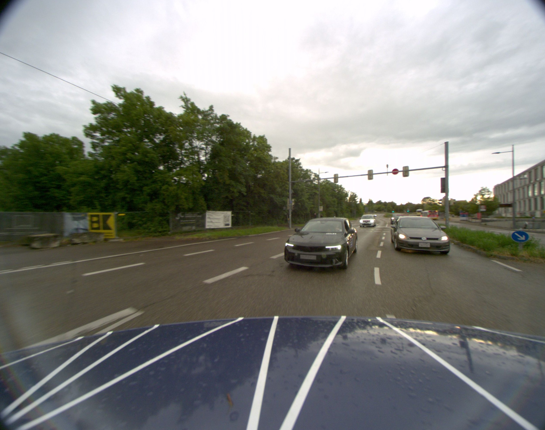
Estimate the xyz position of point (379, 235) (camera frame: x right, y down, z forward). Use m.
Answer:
(9.15, 1.74, 16.81)

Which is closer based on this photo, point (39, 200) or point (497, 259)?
point (497, 259)

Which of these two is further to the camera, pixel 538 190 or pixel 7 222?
pixel 538 190

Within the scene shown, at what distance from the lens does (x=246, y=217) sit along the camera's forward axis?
24.5 m

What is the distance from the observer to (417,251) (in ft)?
25.3

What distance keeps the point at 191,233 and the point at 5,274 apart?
1109 centimetres

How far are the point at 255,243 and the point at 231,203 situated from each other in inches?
515

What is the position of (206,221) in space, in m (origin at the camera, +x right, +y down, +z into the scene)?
(-6.28, 0.61, 19.26)

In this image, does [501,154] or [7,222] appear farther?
[501,154]

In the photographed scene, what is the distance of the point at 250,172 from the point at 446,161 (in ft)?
57.3

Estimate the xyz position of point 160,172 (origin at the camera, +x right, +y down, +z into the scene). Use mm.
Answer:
(-8206, -3149, 14899)

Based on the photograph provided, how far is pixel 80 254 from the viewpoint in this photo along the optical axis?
32.7 feet

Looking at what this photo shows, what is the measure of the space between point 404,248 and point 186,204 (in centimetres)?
1458

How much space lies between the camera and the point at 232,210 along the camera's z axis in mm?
25047

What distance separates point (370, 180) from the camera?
2022 centimetres

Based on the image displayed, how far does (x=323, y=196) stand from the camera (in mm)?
54566

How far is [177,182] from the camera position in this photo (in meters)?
15.7

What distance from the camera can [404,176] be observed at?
18.8m

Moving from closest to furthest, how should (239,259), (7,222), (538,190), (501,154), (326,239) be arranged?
(326,239) < (239,259) < (7,222) < (501,154) < (538,190)

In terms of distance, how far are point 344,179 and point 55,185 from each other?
34.4 metres

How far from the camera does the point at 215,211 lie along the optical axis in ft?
66.0

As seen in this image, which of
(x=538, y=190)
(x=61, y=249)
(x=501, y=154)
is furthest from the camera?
(x=538, y=190)

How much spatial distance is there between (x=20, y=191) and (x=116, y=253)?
25.5 meters
